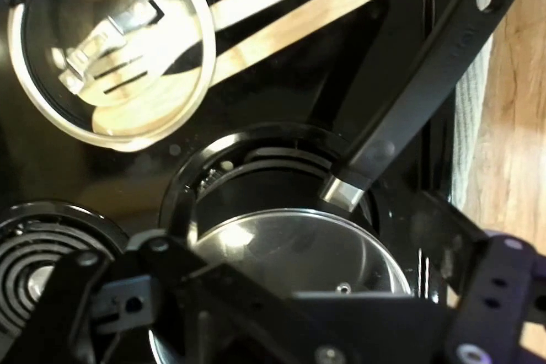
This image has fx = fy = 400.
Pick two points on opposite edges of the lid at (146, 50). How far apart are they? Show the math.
Real size: about 17.3 cm
Endpoints: (28, 96), (212, 25)
Size in the image = sqrt((212 - 28)^2 + (96 - 25)^2) = 197 px
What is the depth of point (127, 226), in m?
0.412
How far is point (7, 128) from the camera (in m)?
0.378
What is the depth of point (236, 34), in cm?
34.5
